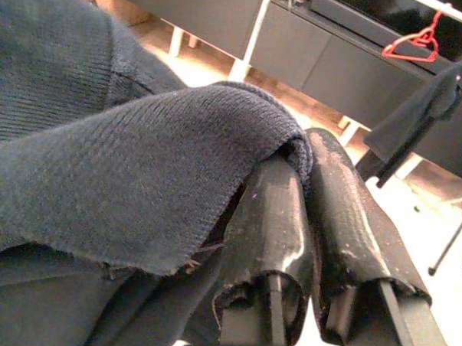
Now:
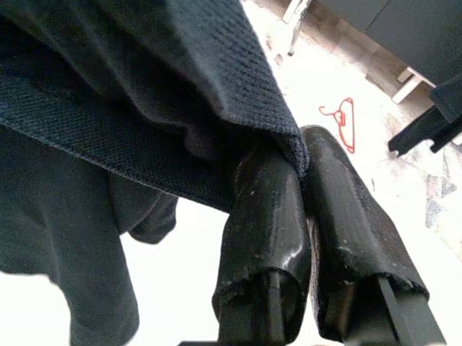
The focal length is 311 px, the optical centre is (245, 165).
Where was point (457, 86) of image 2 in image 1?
[387, 131]
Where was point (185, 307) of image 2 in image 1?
out of view
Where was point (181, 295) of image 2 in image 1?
out of view
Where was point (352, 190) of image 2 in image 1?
on the gripper
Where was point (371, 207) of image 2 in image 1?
on the gripper
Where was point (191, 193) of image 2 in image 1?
moved
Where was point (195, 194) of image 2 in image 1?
moved
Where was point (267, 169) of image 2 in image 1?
on the gripper
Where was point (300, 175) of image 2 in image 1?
on the gripper
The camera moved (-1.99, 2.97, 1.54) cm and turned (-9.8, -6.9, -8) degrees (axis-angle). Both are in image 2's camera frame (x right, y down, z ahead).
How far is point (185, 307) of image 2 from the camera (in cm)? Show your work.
Match in image 1: out of view, so can't triangulate
Depth by eye: about 71.4 cm
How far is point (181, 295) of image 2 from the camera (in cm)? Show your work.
Match in image 1: out of view, so can't triangulate
Depth by eye: about 72.4 cm
